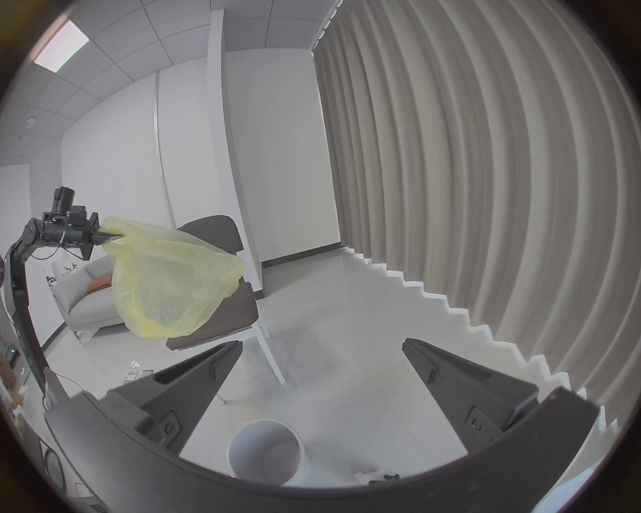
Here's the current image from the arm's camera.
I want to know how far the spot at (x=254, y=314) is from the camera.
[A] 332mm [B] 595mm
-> [B] 595mm
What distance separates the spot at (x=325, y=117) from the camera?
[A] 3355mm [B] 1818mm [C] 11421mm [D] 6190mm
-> [B] 1818mm
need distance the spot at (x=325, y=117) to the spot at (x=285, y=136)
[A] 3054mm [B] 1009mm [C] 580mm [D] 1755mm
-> [C] 580mm
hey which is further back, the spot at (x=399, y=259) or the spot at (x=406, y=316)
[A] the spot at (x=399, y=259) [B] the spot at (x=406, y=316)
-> [A] the spot at (x=399, y=259)
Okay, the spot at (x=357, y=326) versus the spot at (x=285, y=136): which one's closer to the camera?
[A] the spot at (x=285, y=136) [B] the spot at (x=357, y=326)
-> [B] the spot at (x=357, y=326)
